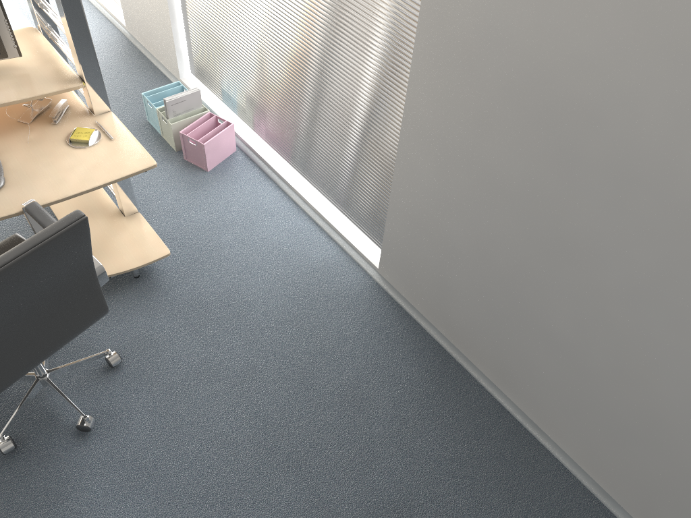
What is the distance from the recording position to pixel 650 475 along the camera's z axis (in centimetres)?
206

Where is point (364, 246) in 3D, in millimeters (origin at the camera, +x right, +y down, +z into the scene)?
(97, -63, 3029)

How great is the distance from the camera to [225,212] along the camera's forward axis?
3202 mm

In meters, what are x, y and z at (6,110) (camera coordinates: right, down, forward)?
(-1.41, -0.61, 2.48)

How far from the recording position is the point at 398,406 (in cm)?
251

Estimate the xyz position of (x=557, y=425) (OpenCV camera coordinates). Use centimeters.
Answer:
(83, 65, 235)

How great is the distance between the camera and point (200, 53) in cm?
365

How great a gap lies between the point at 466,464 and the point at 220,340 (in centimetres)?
117

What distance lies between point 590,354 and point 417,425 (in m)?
0.78

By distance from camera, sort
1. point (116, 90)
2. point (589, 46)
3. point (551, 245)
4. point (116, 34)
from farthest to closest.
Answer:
point (116, 34), point (116, 90), point (551, 245), point (589, 46)

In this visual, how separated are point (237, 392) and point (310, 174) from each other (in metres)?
1.26

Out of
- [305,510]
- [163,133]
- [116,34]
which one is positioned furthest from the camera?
[116,34]

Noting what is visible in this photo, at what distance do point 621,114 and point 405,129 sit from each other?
0.89 metres

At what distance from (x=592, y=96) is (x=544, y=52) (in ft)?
0.60

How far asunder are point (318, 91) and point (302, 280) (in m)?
0.90

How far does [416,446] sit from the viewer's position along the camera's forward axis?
2.40 metres

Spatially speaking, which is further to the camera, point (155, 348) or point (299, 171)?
point (299, 171)

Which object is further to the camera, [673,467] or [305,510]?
[305,510]

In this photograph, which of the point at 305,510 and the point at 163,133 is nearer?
the point at 305,510

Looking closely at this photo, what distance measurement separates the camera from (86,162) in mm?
2304

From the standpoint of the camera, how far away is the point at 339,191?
3043 millimetres

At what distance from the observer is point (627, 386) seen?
196 cm

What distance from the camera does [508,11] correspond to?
1.69m
